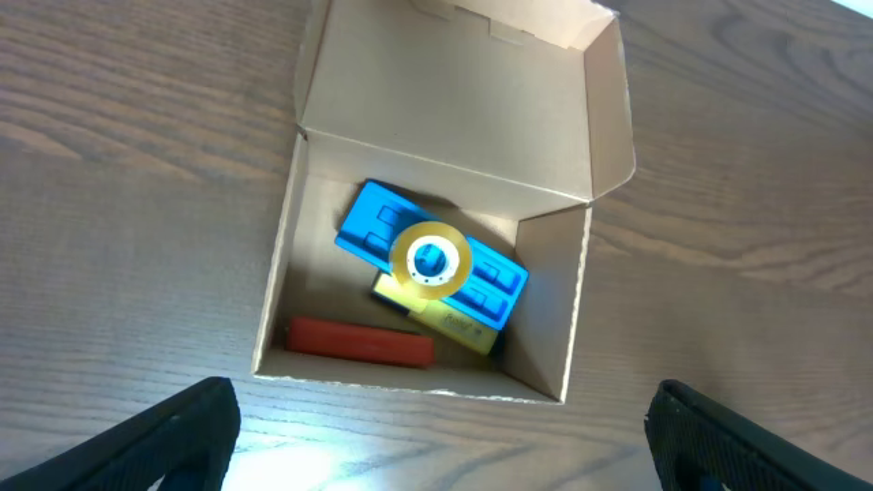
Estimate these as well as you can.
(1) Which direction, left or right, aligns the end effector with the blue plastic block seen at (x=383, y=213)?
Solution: Pretty sure it's left.
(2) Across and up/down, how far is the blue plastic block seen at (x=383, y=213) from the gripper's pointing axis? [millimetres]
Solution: The sideways and vertical offset from the gripper's axis to the blue plastic block seen at (x=383, y=213) is 41 millimeters to the left and 50 millimeters down.
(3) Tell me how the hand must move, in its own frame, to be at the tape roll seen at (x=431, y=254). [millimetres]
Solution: Using the gripper's own axes, the move from the fingertips to the tape roll seen at (x=431, y=254) is 6 millimeters to the left, 69 millimeters down and 205 millimeters forward.
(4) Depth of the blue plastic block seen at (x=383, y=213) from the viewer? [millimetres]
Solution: Looks like 326 millimeters.
